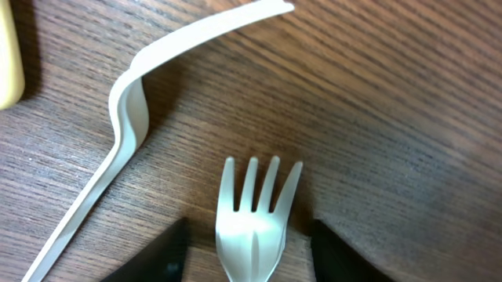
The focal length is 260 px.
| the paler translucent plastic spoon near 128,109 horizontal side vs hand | Left |
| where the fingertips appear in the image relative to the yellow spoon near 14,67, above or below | Below |
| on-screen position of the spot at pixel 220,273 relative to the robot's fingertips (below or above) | Below |
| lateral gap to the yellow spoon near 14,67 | Left 66 millimeters |
